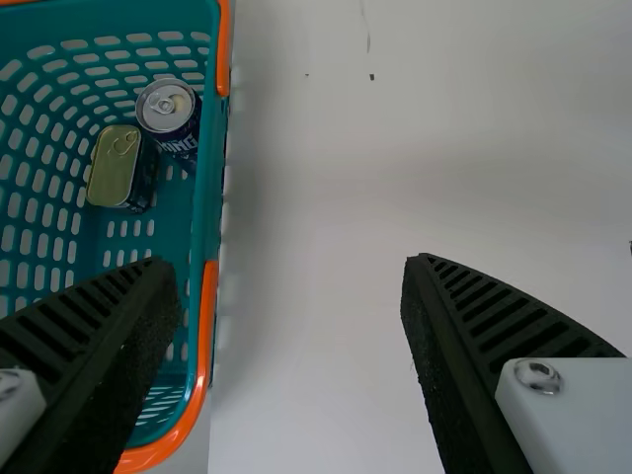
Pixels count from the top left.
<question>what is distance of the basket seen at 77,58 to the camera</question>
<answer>It's about 40.0 centimeters away.</answer>
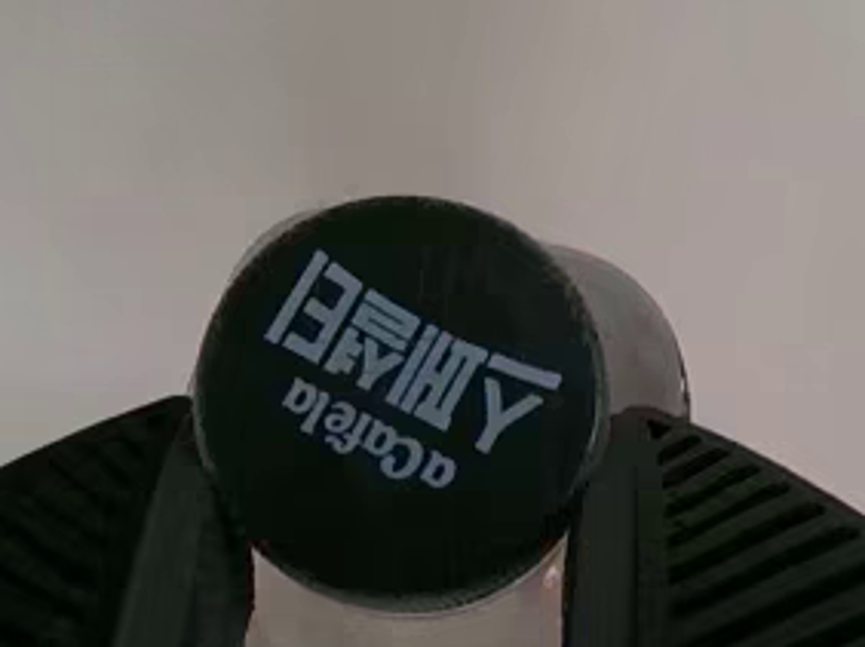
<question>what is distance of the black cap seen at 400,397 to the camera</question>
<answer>It's about 10.9 centimeters away.</answer>
